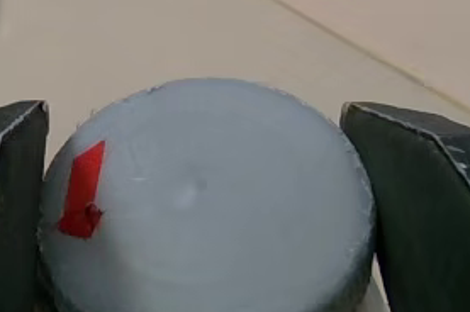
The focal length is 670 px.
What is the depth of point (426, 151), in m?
0.078
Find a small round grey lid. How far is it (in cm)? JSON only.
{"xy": [207, 224], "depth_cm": 8.7}
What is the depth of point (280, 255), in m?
0.083
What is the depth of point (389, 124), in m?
0.089
